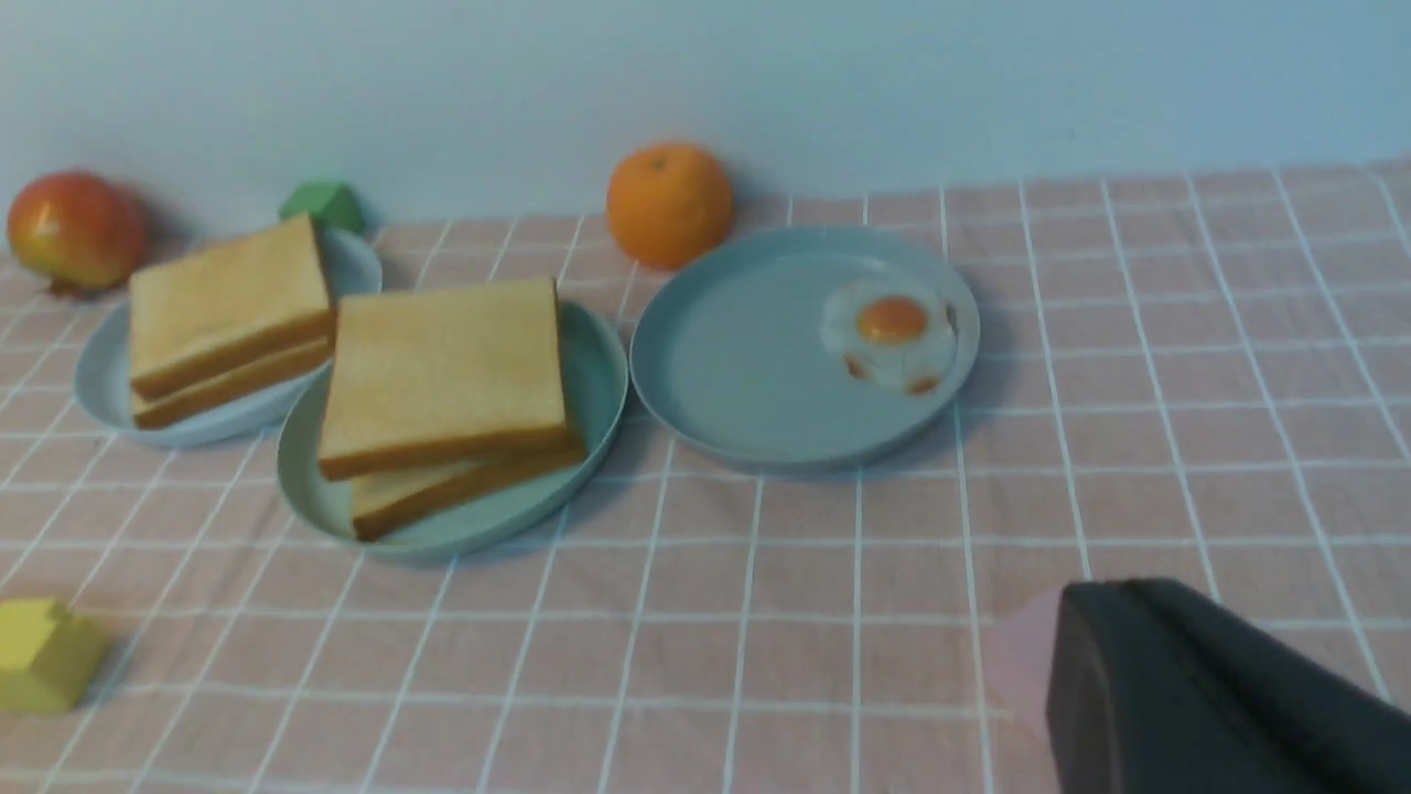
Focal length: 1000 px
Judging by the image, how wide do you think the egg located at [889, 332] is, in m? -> 0.077 meters
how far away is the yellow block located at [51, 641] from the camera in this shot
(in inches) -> 17.0 inches
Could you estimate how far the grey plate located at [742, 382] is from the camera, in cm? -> 53.1 centimeters
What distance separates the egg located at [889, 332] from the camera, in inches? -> 20.9 inches
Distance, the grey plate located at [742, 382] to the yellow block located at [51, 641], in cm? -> 33.5 centimeters
